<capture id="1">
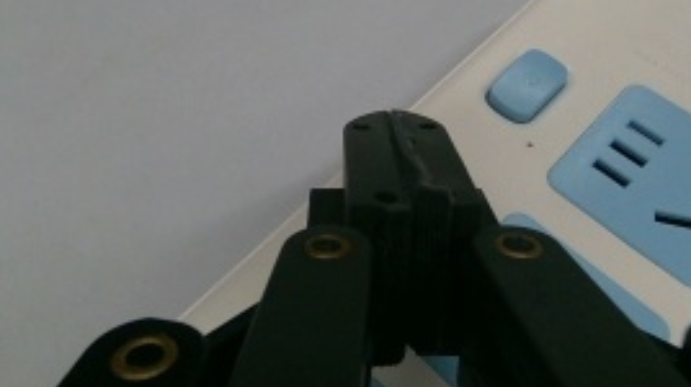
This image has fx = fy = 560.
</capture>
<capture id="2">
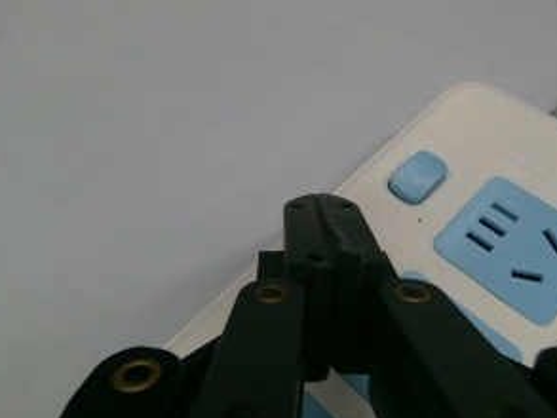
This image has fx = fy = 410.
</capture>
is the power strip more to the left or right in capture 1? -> Right
